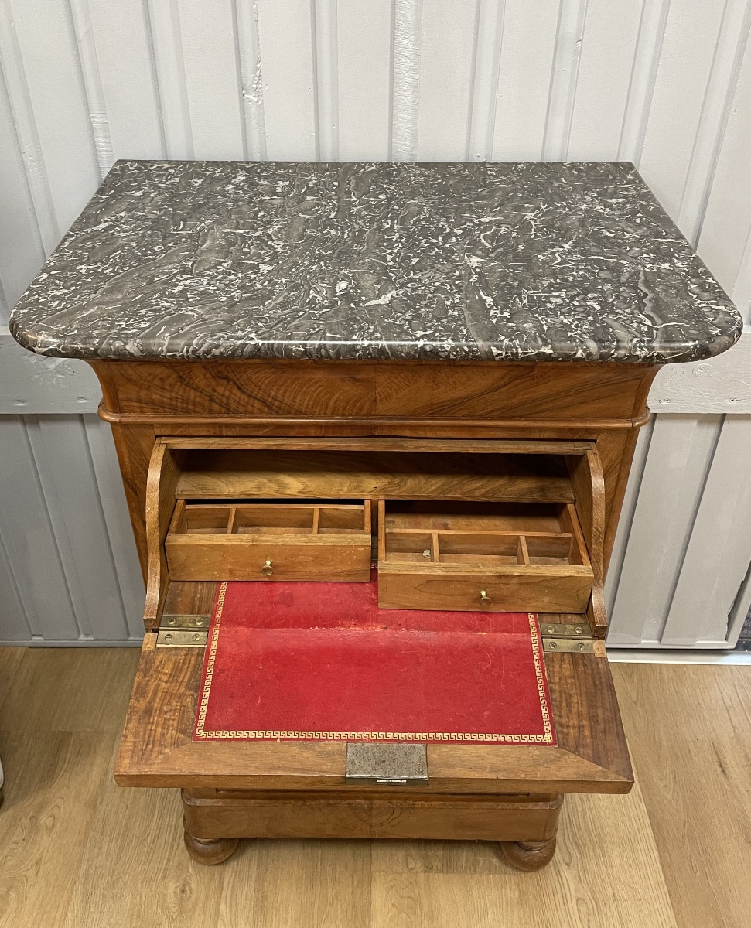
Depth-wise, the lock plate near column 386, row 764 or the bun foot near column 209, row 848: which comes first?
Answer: lock plate
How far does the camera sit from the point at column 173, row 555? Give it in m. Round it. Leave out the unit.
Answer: 1.4
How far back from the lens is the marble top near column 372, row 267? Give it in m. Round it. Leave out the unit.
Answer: 1.3
